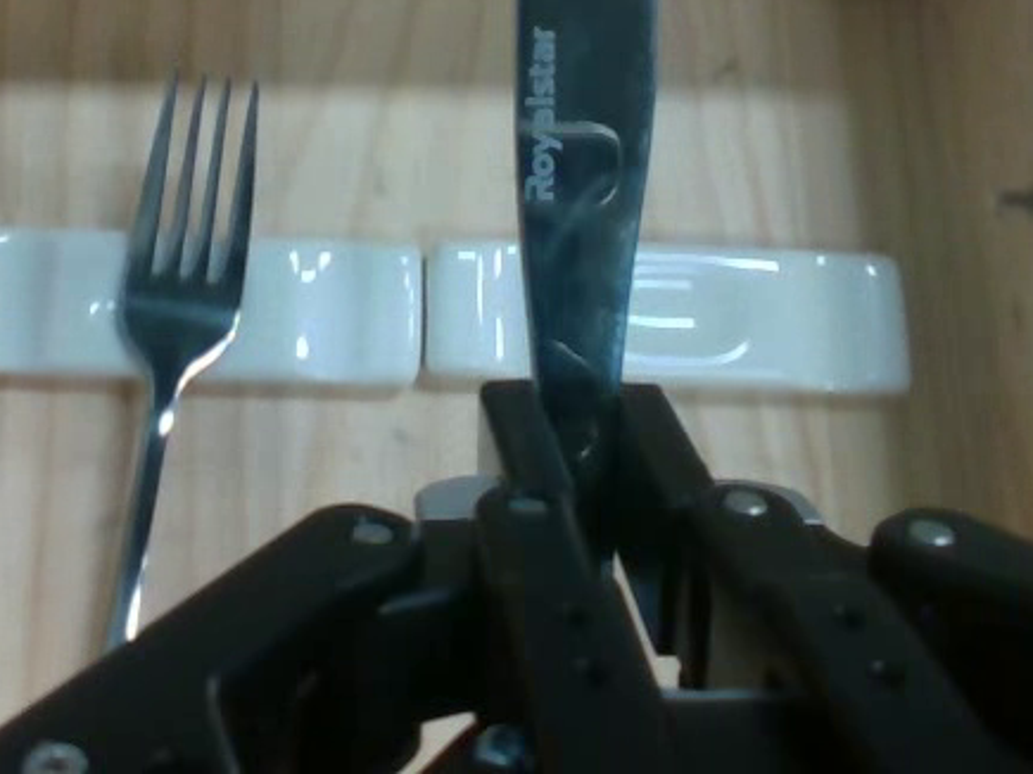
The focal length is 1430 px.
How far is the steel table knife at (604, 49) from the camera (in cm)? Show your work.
Actual size ~ 1.6 cm
Opposite edges: (519, 49), (654, 50)
Size in the image = sqrt((654 - 519)**2 + (50 - 49)**2) = 135 px
Depth = focal length * actual size / size in the image = 1430 * 1.6 / 135 = 16.9 cm
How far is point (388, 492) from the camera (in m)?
0.337
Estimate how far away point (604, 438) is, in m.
0.173
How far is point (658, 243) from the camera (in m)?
0.351
